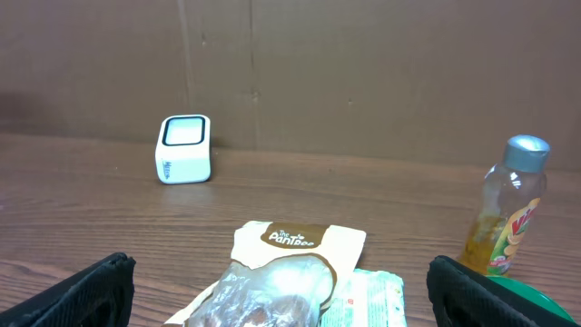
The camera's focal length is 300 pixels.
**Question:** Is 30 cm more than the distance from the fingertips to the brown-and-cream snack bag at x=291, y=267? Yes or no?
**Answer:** Yes.

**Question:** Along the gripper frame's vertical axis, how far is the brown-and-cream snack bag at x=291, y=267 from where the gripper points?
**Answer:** Down 13.9 cm.

